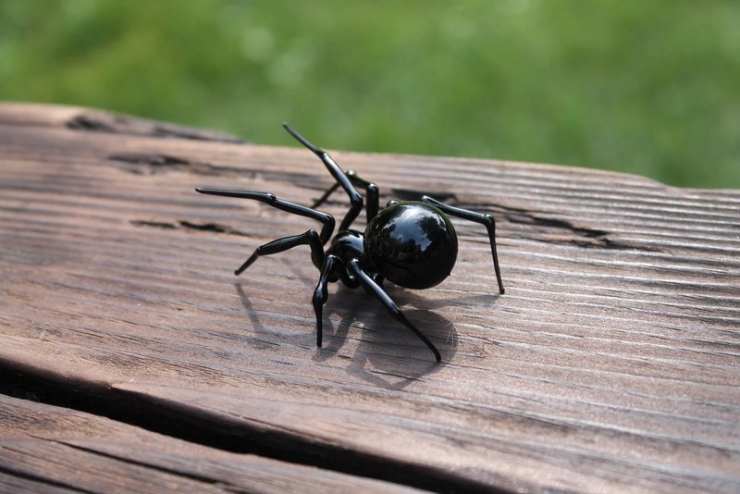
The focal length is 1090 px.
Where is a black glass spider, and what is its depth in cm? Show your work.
Location: (376, 249)
Opposite edges: (198, 191), (498, 268)
Apparent span = sqrt((498 - 198)^2 + (268 - 191)^2) = 310 px
Actual span ≈ 6.0 cm
Distance = focal length * actual span / apparent span = 1090 * 6.0 / 310 = 21.1 cm
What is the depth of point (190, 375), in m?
0.18
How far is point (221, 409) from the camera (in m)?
0.17
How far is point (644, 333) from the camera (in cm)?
18.0
